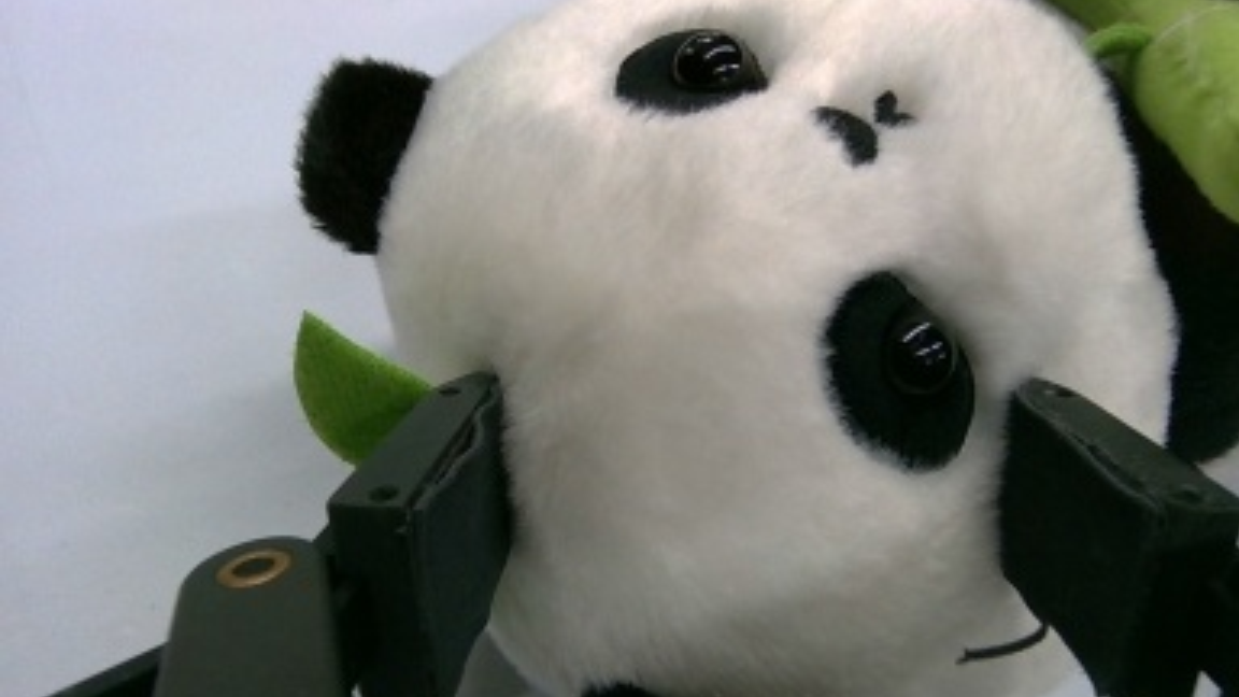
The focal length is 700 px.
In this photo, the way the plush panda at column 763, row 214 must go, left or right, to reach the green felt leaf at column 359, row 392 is left.
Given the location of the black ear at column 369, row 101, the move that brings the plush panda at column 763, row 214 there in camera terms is 51 mm to the left, 20 mm up and 17 mm forward.
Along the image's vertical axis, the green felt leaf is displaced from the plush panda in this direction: down.
